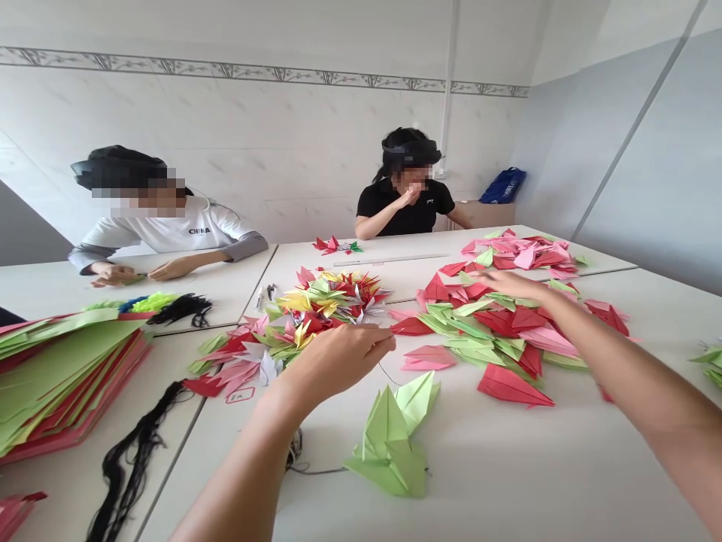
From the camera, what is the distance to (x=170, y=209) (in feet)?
3.174

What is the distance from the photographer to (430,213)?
1.172 meters

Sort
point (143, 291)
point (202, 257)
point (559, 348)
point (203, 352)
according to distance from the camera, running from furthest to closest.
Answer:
point (202, 257), point (143, 291), point (203, 352), point (559, 348)

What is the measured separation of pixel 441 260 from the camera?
2.755 ft

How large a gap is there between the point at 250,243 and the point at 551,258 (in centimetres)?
108.9

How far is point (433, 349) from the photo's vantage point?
43.5 centimetres

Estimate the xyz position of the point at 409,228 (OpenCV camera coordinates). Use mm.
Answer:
(249, -285, 1178)

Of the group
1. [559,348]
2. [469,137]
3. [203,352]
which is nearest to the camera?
[559,348]

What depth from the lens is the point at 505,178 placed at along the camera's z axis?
5.816 ft

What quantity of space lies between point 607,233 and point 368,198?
58.54 inches

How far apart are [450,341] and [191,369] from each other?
49.0 centimetres

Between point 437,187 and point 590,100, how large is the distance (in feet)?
3.464

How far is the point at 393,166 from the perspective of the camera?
987 mm

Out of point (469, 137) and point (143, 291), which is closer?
point (143, 291)

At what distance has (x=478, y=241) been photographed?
96.5 centimetres

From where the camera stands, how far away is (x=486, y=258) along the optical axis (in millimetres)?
755

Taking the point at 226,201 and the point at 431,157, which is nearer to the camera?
the point at 431,157

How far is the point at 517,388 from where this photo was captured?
0.330 metres

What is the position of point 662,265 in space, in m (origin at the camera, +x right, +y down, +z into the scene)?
(1.637, -0.041, 1.011)

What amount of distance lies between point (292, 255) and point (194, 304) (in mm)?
394

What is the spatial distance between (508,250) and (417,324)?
0.586 metres

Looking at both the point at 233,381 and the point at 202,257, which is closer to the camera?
the point at 233,381

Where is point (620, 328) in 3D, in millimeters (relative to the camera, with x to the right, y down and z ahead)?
(552, 165, 413)
